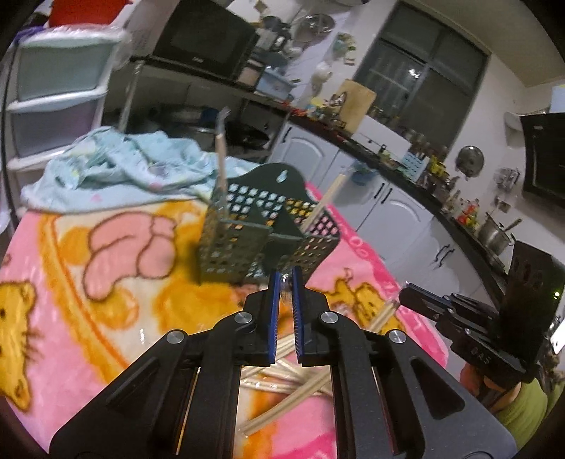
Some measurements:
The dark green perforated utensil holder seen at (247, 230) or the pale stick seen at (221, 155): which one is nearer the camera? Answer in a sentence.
The pale stick is in front.
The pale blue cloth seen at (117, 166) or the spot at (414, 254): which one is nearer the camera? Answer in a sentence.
The pale blue cloth seen at (117, 166) is in front.
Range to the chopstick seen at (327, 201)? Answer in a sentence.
It's about 33.0 centimeters away.
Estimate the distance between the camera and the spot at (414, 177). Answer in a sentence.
Its depth is about 163.9 centimeters.
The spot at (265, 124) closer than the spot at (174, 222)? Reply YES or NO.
NO.
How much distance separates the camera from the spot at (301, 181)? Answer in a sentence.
The depth is 30.5 centimeters.
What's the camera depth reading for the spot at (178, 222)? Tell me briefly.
Looks like 33.0 centimeters.
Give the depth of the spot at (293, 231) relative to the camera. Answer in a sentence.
The spot at (293, 231) sits about 28.8 centimeters away.
